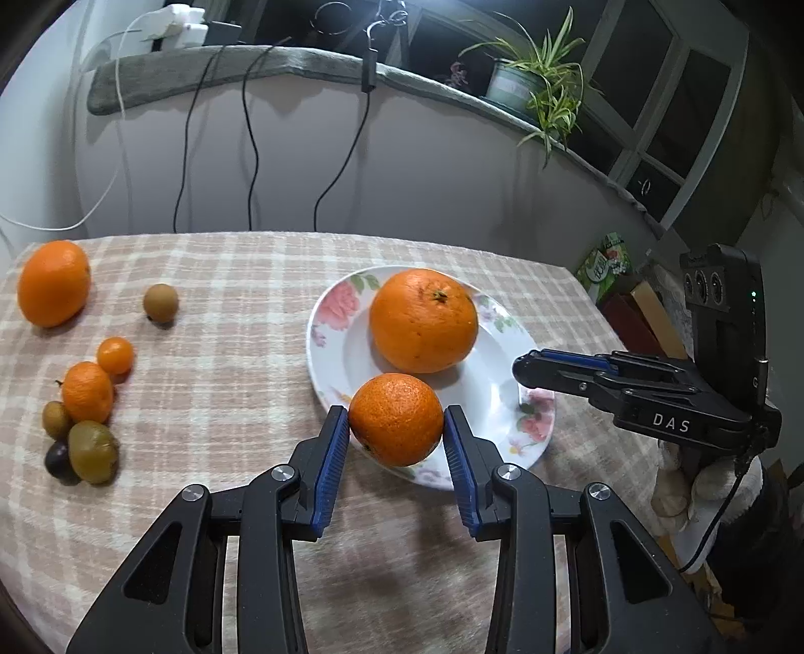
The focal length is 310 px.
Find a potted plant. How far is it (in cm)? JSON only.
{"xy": [548, 100], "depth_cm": 33.6}
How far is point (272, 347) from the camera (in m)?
0.20
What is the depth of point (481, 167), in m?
0.48
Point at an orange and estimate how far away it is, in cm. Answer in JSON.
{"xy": [422, 316], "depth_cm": 17.8}
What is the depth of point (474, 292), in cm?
26.1
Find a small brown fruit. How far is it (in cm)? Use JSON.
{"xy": [160, 303], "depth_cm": 16.5}
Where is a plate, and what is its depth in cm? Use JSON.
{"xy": [509, 414], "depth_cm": 20.3}
